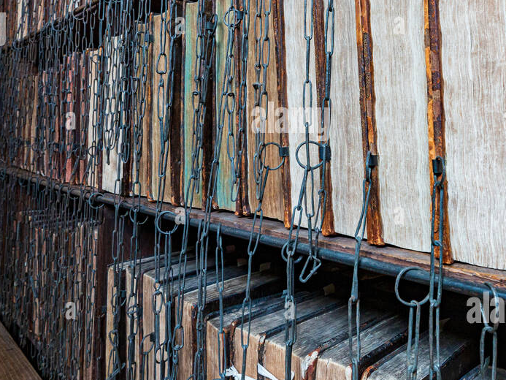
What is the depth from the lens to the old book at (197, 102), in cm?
70.8
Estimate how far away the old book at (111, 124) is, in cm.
91.6
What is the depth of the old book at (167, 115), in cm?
75.0
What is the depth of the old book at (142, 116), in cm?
82.2
